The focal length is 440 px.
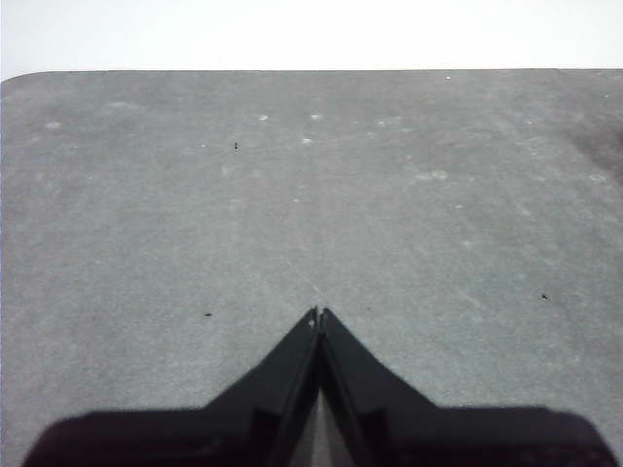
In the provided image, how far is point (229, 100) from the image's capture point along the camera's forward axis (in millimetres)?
586

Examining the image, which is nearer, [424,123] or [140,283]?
[140,283]

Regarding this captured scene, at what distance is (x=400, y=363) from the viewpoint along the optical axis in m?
0.246

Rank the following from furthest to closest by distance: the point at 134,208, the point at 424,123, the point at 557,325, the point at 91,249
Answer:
the point at 424,123 > the point at 134,208 > the point at 91,249 > the point at 557,325

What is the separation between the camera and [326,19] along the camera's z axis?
66.8cm

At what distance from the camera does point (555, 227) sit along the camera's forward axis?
359 millimetres

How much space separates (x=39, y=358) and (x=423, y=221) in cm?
27.9

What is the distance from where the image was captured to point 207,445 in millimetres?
53

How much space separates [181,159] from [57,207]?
123 millimetres

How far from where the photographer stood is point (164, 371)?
24.0 centimetres

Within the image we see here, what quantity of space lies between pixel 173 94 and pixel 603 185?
0.517 meters

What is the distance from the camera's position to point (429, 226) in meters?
0.356

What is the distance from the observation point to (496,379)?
23.9 centimetres

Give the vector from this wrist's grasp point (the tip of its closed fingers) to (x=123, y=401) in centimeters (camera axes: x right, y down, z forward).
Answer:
(-9.9, 5.8, 9.2)

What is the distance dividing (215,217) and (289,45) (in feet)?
1.404

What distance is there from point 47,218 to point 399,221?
28.3 cm

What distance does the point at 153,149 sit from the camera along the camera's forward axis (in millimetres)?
462

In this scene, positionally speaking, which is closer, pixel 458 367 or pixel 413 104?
pixel 458 367

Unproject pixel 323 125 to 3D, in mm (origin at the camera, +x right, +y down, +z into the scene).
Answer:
(6, -128, 524)

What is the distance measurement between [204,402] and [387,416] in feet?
0.625

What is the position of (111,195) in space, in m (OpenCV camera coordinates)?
(-0.181, -0.034, 0.387)

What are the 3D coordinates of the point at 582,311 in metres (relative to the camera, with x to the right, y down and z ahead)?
(0.167, 0.049, 0.282)

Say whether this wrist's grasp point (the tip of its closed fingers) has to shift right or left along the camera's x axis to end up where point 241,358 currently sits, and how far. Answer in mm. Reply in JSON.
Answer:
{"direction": "left", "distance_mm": 43}

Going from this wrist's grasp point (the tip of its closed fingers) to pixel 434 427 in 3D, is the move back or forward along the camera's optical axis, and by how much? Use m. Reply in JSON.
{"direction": "back", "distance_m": 0.078}

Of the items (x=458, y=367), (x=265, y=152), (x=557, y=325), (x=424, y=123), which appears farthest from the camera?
(x=424, y=123)

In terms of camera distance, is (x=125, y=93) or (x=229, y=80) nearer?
(x=125, y=93)

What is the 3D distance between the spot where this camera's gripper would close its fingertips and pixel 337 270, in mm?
177
